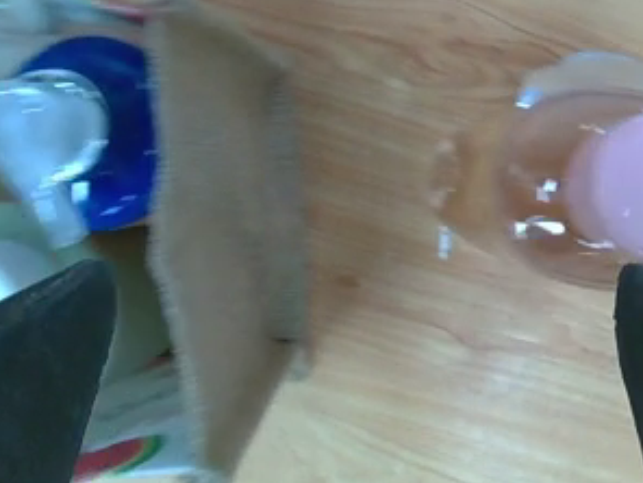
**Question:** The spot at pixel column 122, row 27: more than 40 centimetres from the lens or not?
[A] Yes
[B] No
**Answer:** B

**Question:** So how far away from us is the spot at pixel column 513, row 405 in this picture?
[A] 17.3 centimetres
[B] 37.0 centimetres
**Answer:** B

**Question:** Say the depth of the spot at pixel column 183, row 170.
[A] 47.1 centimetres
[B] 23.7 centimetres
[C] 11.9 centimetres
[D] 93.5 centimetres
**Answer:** B

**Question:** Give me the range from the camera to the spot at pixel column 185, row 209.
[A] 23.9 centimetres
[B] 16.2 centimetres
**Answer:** A

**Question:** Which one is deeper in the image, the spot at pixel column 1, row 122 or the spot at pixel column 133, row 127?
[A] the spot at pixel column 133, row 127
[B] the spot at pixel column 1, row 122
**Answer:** A

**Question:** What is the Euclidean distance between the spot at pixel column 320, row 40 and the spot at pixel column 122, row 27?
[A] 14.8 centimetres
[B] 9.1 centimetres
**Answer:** A

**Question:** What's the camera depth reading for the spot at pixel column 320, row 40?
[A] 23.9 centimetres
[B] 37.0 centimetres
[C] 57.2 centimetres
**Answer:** B

